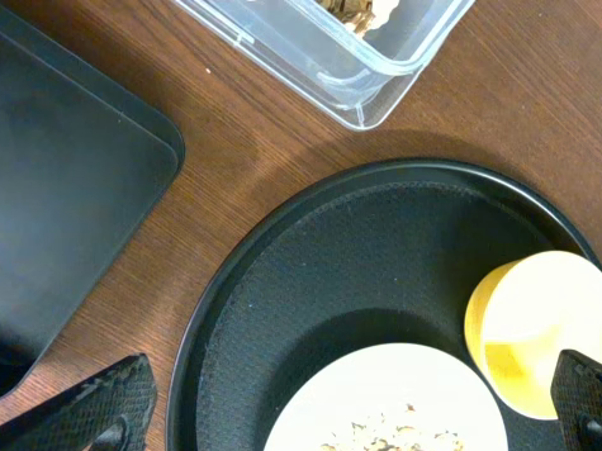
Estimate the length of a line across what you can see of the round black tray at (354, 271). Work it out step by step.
Physical size ≈ 30.2 cm
Edge pixels: (175, 366), (554, 209)
Size in pixels = √((554 − 175)² + (366 − 209)²) = 410 px
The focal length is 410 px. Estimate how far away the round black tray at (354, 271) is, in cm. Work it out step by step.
Depth = focal length × physical size ÷ size in pixels = 410 × 30.2 ÷ 410 = 30.2 cm
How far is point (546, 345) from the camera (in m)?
0.333
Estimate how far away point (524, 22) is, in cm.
35.9
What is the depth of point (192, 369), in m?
0.268
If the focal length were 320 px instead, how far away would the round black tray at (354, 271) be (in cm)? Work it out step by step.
Depth = focal length × physical size ÷ size in pixels = 320 × 30.2 ÷ 410 = 23.6 cm
